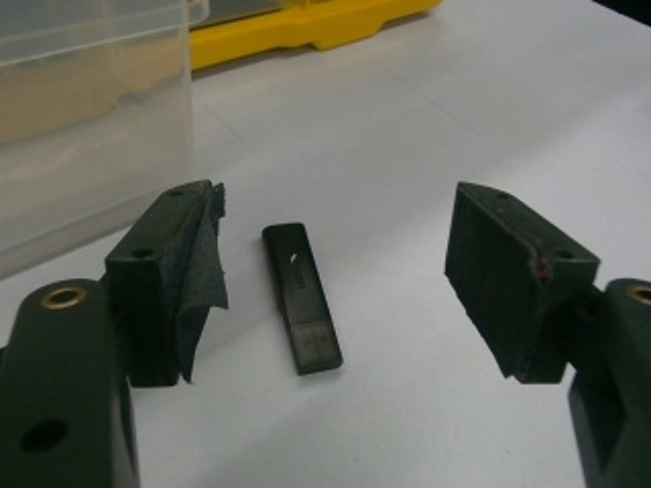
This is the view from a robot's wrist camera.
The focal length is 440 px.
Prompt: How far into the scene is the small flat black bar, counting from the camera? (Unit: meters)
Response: 0.162 m.

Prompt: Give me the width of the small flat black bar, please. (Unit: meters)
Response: 0.017 m.

